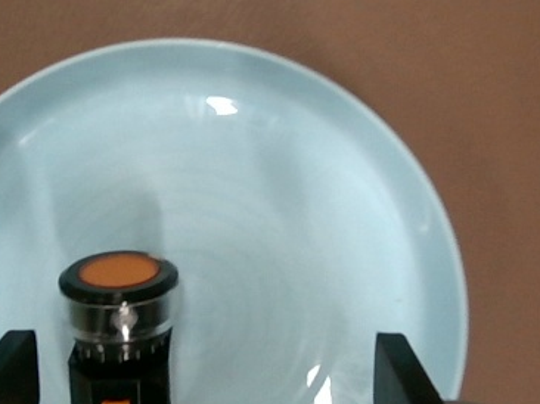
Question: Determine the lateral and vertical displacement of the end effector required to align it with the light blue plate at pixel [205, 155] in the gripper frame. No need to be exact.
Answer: 2 mm left, then 57 mm up.

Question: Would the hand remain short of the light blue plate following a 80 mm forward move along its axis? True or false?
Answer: False.

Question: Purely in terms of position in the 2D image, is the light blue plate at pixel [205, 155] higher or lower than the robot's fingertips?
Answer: Higher.

